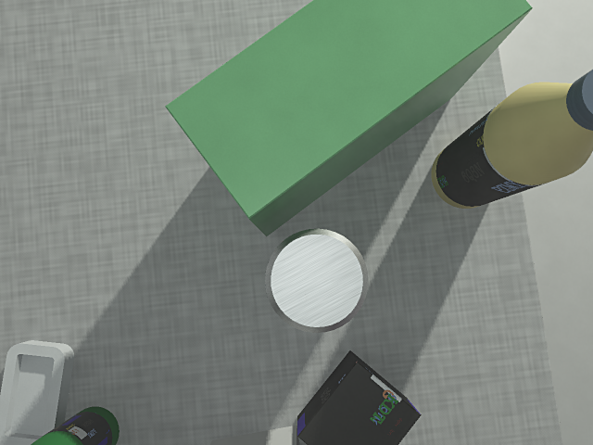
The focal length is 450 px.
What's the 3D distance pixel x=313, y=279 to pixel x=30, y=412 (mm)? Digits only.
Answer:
288
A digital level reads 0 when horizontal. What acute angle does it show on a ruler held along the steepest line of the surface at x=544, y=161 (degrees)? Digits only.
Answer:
65
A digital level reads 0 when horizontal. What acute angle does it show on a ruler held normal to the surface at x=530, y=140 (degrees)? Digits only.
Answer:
24
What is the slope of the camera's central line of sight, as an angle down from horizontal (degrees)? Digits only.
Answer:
84
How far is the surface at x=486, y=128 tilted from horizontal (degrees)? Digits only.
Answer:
90
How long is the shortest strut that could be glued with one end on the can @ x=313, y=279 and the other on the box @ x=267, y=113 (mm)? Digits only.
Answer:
20
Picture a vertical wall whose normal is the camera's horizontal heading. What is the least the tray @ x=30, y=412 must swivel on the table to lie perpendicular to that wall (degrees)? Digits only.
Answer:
8
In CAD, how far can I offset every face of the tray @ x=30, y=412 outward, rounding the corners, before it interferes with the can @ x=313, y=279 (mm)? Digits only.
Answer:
188
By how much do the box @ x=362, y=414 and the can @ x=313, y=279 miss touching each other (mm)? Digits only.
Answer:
40
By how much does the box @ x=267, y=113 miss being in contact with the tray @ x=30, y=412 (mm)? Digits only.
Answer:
197
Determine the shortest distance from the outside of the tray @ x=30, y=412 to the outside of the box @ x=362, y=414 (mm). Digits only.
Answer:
201
